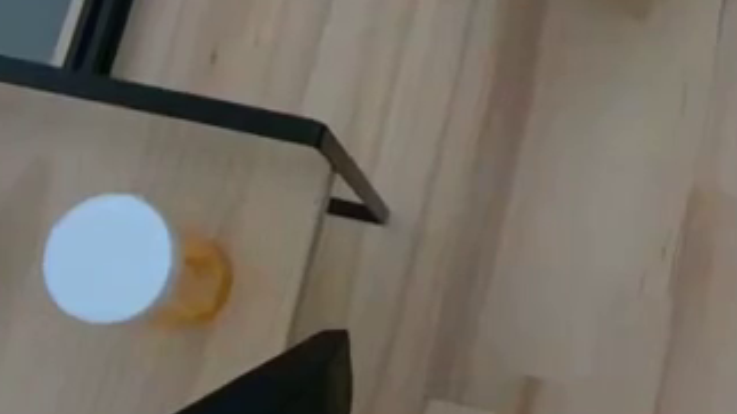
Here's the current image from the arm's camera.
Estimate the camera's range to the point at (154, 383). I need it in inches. About 12.8 in.
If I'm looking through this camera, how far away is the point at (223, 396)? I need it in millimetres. Approximately 84 mm.
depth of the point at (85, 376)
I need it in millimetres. 330 mm.
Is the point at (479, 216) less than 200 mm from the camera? no
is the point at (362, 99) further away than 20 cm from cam yes
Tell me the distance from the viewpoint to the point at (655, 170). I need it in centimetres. About 45.0 cm.
